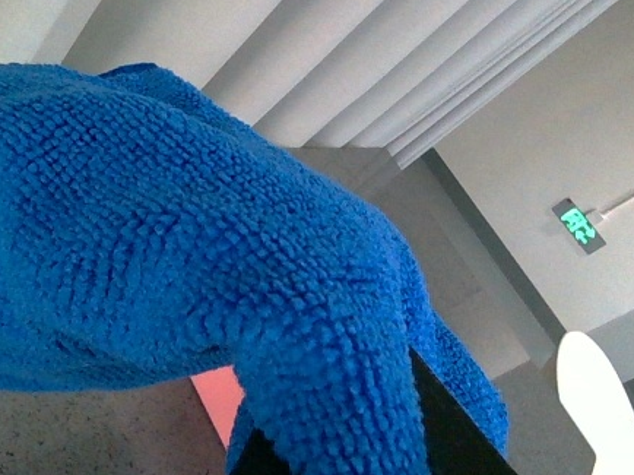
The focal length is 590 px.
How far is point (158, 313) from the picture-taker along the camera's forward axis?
0.08 metres

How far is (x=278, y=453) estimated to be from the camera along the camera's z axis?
0.07 meters

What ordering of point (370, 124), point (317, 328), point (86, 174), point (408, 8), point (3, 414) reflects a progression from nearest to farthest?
point (317, 328)
point (86, 174)
point (3, 414)
point (408, 8)
point (370, 124)

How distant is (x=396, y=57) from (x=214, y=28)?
1.084ft

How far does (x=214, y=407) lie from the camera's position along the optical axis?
0.50 m

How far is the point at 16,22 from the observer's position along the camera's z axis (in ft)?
1.20

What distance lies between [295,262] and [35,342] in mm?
52

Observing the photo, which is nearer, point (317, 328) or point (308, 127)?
point (317, 328)

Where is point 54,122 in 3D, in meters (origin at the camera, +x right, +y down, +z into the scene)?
(-0.045, -0.020, 0.096)

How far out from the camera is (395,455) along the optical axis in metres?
0.07

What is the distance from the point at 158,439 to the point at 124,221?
0.41 metres

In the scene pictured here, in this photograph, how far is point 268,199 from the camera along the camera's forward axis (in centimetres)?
8.6

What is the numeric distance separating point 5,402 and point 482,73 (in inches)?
34.93

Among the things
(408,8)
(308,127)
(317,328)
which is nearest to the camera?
(317,328)

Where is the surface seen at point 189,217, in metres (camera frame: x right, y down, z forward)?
(-0.018, -0.003, 0.081)

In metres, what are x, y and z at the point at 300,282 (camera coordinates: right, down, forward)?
(-0.002, 0.006, 0.073)

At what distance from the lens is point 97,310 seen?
0.08 m

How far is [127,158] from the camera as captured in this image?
0.09 metres

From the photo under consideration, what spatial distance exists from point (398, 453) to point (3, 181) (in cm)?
7.3

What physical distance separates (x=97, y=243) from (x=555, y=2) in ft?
3.27

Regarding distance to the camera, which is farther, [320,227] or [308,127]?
[308,127]

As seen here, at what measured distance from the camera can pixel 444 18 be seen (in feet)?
2.44

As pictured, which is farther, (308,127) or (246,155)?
(308,127)
